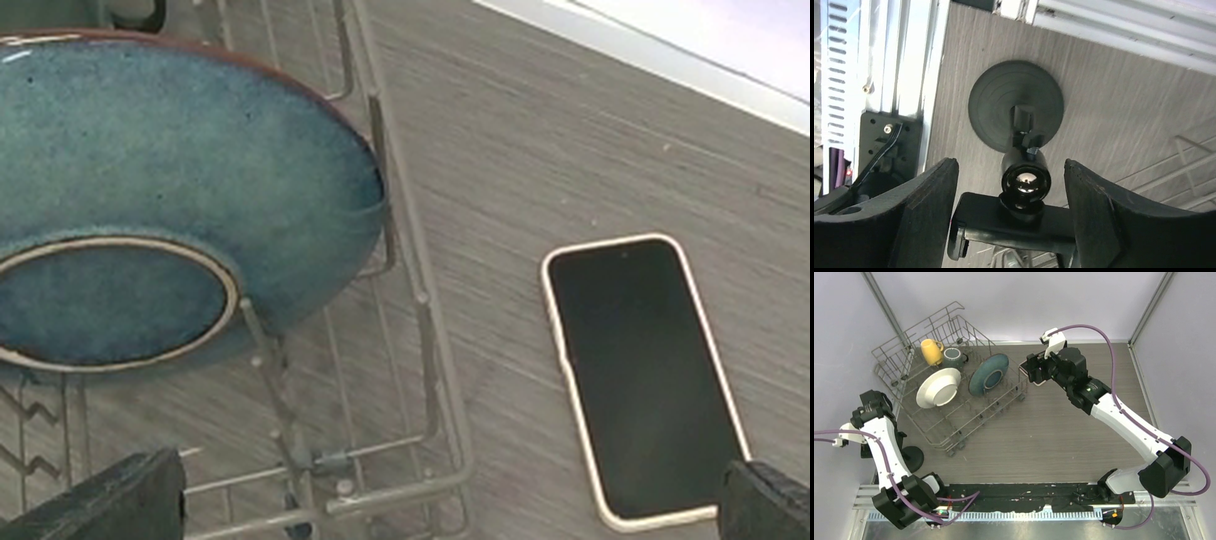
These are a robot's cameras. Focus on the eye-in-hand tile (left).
Depth estimate for the phone @ column 645, row 378, please. (Unit: m) Use a full sentence.
Answer: Along the camera's viewing axis, the phone @ column 645, row 378 is 0.476 m out.
Which way must you shift to be aligned with the phone @ column 645, row 378: left or right? Use a full sentence.
Answer: The side of the gripper that the phone @ column 645, row 378 is on is the right.
